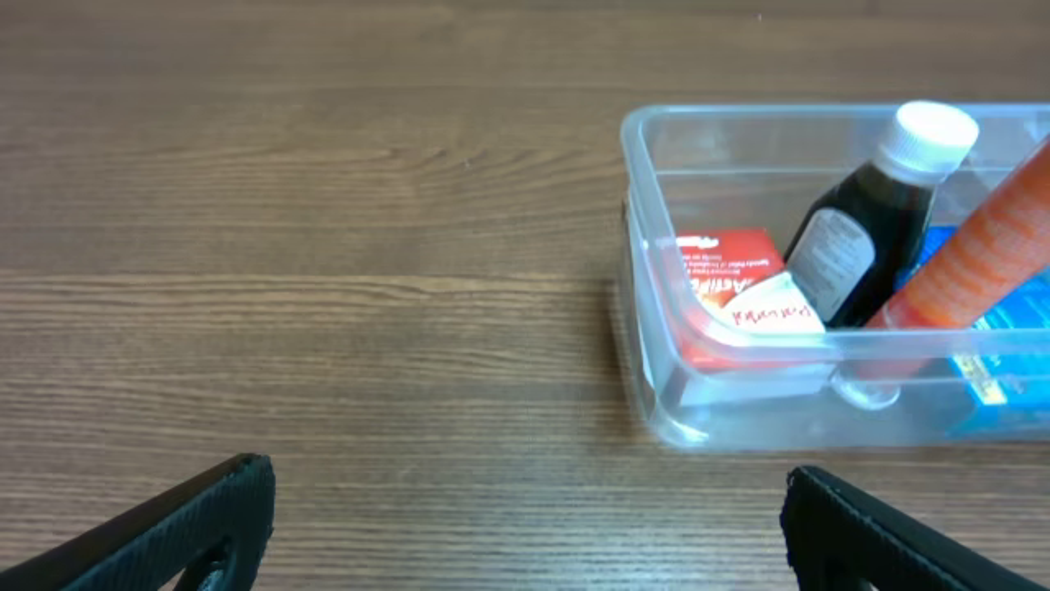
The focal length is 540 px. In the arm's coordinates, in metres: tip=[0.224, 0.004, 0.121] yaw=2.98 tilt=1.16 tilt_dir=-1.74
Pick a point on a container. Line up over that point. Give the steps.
Container: at (652, 312)
Spot straight below the gripper: below the image
Error right in the image ≈ 0.051 m
Error up in the image ≈ 0.093 m
Image right, in the arm's axes = (cos(yaw), sin(yaw)) = (cos(2.98), sin(2.98)) = (-0.987, 0.161)
Image up, in the arm's axes = (-sin(yaw), cos(yaw)) = (-0.161, -0.987)
Move = error right * image right + error up * image up = 0.051 * (-0.987, 0.161) + 0.093 * (-0.161, -0.987) = (-0.065, -0.084) m
Goal = tip + move = (0.224, 0.004) + (-0.065, -0.084) = (0.159, -0.080) m
Length of the move = sqrt((-0.065)^2 + (-0.084)^2) = 0.106 m
Lined up already (within 0.02 m)? 0.106 >= 0.02, so no
